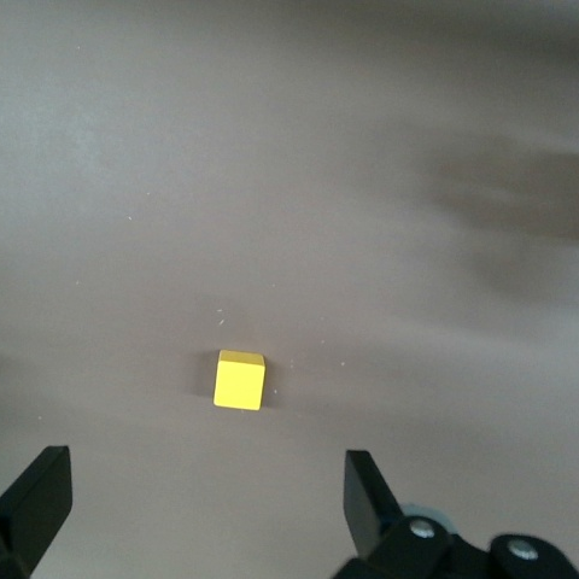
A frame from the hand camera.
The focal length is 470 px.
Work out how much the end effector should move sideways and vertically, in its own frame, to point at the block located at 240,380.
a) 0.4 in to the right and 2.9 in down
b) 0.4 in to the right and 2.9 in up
a
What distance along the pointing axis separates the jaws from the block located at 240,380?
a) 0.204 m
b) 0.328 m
b
